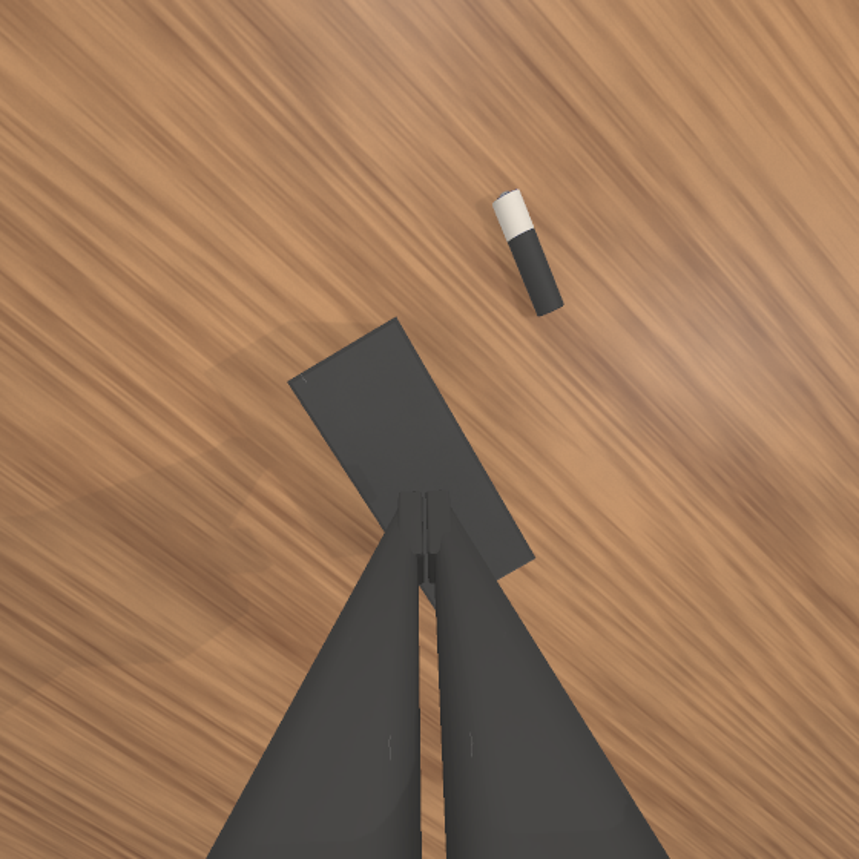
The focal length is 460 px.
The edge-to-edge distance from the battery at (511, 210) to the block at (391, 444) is 5 centimeters.
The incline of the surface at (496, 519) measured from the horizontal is 0°.
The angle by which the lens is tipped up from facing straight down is 11°.
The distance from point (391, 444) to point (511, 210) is 9 centimeters.
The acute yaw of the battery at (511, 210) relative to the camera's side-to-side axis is 65°.
